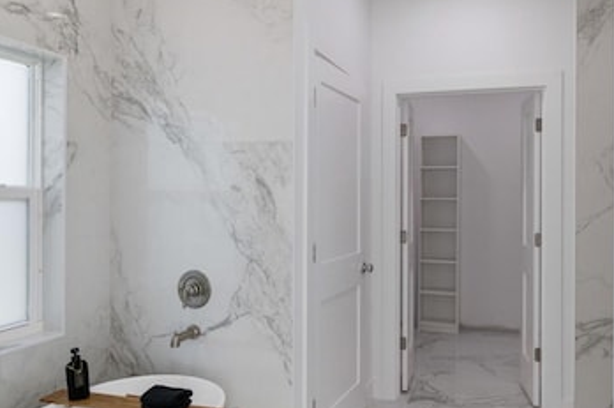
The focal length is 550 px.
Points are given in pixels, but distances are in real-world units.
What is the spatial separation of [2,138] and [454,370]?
3.57m

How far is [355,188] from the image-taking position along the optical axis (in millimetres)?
3347

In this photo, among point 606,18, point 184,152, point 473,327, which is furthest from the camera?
point 473,327

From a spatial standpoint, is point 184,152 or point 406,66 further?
point 406,66

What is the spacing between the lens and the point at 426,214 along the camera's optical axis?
5.87 m

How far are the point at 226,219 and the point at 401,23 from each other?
77.9 inches

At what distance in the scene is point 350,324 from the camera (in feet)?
10.6

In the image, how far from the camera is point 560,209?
3.33 metres

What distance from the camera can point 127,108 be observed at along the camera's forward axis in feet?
8.98

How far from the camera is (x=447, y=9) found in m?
3.57

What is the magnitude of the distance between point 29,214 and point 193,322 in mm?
863

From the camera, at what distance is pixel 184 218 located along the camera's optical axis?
8.59 ft

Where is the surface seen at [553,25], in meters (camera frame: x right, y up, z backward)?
(1.53, 1.10, -3.34)

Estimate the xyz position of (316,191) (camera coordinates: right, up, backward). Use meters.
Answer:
(0.05, 0.06, -2.68)

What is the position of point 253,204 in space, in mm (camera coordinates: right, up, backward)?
(-238, -1, -2495)

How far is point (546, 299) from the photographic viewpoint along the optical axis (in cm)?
337

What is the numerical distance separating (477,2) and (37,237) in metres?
2.89

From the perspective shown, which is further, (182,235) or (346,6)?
(346,6)

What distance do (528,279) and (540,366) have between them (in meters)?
0.58

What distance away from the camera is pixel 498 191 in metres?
5.70

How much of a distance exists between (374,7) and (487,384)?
2.83 m

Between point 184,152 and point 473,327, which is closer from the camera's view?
point 184,152

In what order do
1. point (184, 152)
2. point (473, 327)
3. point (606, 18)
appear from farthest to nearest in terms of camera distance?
point (473, 327), point (606, 18), point (184, 152)
